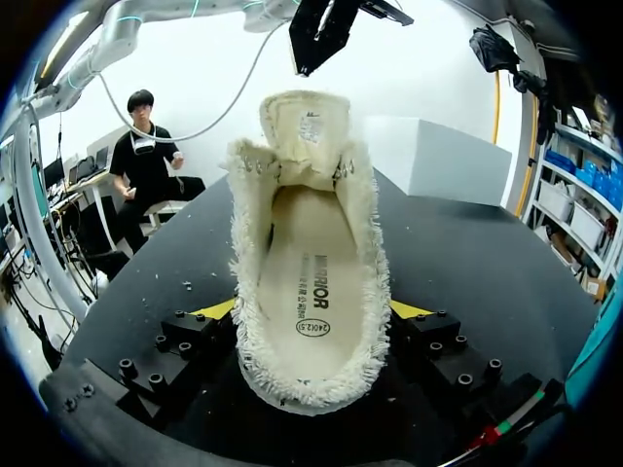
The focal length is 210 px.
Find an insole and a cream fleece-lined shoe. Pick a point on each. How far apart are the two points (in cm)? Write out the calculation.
Insole: at (310, 279), depth ≈ 12.5 cm
Cream fleece-lined shoe: at (310, 313), depth ≈ 10.4 cm
Gap in the image plane ≈ 1.4 cm
Depth gap = 12.5 - 10.4 = 2.1 cm
Straight-line distance = sqrt(gap in the image plane^2 + depth gap^2) = sqrt(1.4^2 + 2.1^2) = 2.5 cm
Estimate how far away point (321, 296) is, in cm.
11.5
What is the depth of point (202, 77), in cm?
110.1
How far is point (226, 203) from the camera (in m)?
0.284
